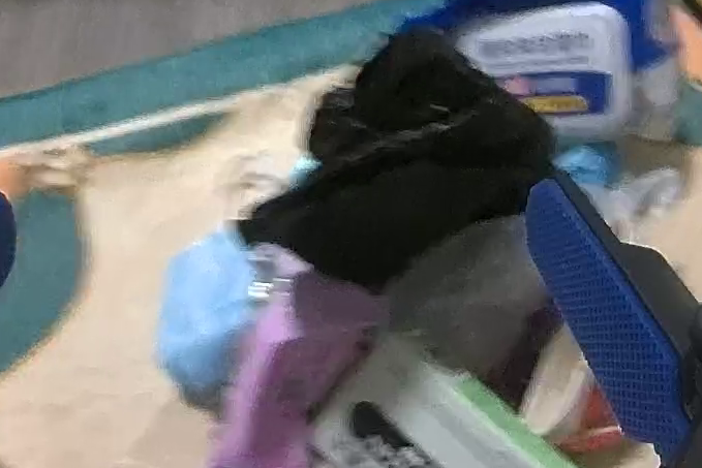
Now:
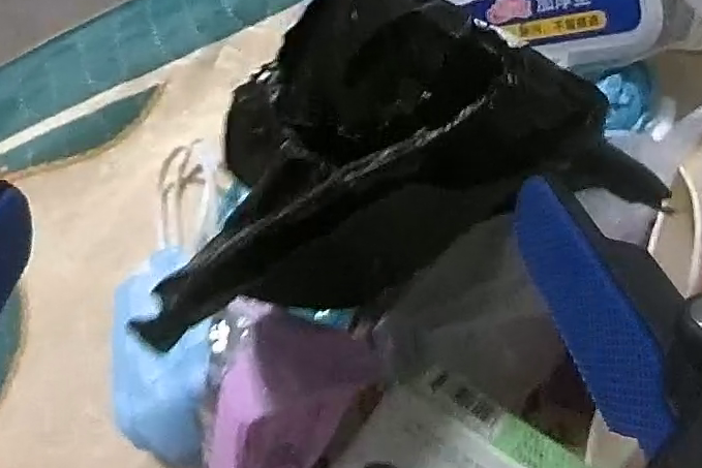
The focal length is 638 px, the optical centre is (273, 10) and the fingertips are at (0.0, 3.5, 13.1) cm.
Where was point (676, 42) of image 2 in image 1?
[636, 130]
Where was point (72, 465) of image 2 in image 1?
[104, 395]
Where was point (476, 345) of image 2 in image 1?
[449, 321]
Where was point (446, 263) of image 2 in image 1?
[437, 256]
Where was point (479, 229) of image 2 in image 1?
[465, 231]
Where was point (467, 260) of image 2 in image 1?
[452, 255]
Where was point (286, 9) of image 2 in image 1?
[342, 66]
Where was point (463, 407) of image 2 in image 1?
[435, 358]
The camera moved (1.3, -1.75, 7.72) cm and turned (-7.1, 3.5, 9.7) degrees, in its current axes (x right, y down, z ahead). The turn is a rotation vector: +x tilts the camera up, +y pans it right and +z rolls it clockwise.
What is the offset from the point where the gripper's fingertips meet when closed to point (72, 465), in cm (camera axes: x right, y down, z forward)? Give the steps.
Match in image 1: (104, 395)
Lens distortion: too large to triangulate
Depth by eye ~ 19.7 cm
Right of the camera ~ -8.0 cm
Down from the camera ~ 18.1 cm
From the fingertips = (right, down, depth) - fingertips = (-8.0, 18.1, 19.7) - (0.0, 3.5, 13.1) = (-8.0, 14.6, 6.6) cm
Is that point where the fingertips would close? no
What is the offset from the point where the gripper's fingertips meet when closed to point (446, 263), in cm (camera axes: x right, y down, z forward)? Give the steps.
Match in image 1: (437, 256)
Lens distortion: large, but it mostly cancels out here
Corrected for the turn = (437, 256) rotated by (7.1, -3.5, -9.7) degrees = (422, 140)
Shift in y = 140 - 263 = -123 px
Pixels from centre = 140 - 10 = 130 px
Depth = (focal length * move down - pixels from centre * move ahead) / shift = (638 * (-1.75) - 130 * 7.72) / (-123) = (-1116.5 - 1003.6) / (-123) = -2120.1 / (-123) = 17.2 cm
Right of the camera ~ 5.1 cm
Down from the camera ~ 7.4 cm
From the fingertips = (right, down, depth) - fingertips = (5.1, 7.4, 17.2) - (0.0, 3.5, 13.1) = (5.1, 3.9, 4.1) cm
Is that point where the fingertips would close? no
